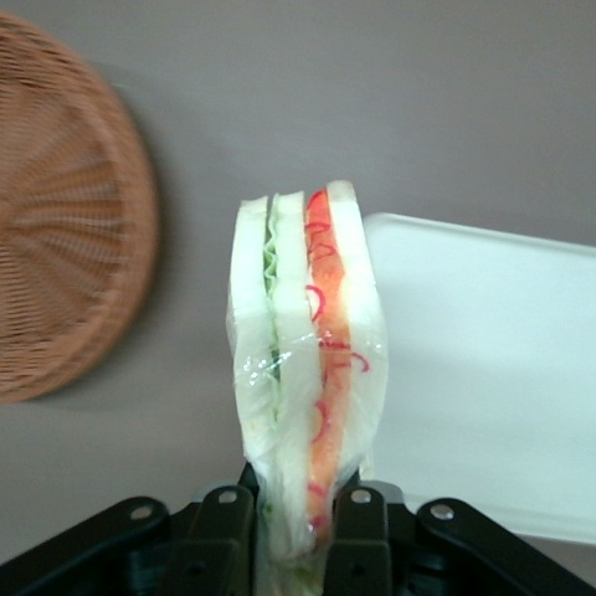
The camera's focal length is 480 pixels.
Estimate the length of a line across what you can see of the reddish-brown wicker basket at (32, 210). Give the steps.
Real size ≈ 25.5 cm
Edge pixels: (52, 39), (52, 390)
Size in pixels = 390 - 39 = 351 px
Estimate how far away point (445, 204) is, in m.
0.409
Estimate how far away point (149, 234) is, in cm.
35.8
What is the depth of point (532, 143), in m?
0.403
